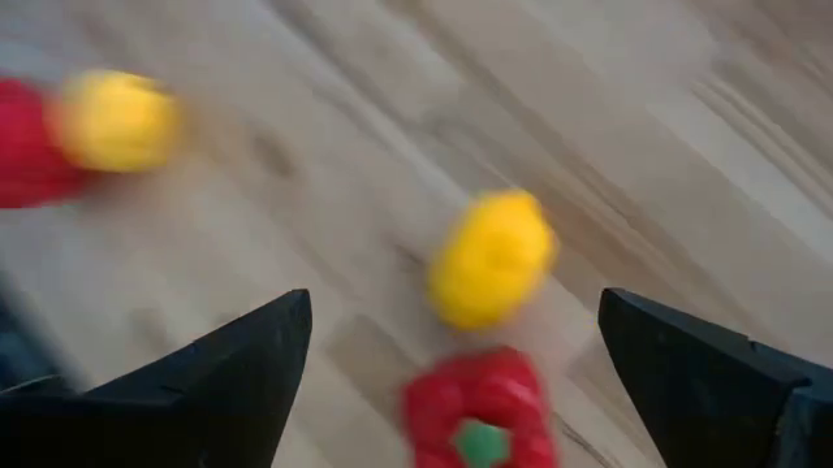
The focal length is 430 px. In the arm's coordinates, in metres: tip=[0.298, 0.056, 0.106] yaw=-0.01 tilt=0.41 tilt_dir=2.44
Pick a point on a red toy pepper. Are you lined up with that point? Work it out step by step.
Red toy pepper: pixel (482, 388)
Where the gripper would land: (506, 262)
Error right in the picture ≈ -0.006 m
Error up in the picture ≈ -0.046 m
Picture right, in the arm's axes = (cos(yaw), sin(yaw)) = (cos(-0.01), sin(-0.01)) = (1.000, -0.010)
Picture up, in the arm's axes = (-sin(yaw), cos(yaw)) = (0.010, 1.000)
Move = error right × picture right + error up × picture up = -0.006 × (1.000, -0.010) + (-0.046) × (0.010, 1.000) = (-0.006, -0.046) m
Goal = tip + move = (0.298, 0.056) + (-0.006, -0.046) = (0.292, 0.010) m
Length of the move = √((-0.006)² + (-0.046)²) = 0.046 m
Lined up (within 0.02 m)? 0.046 ≥ 0.02, so no
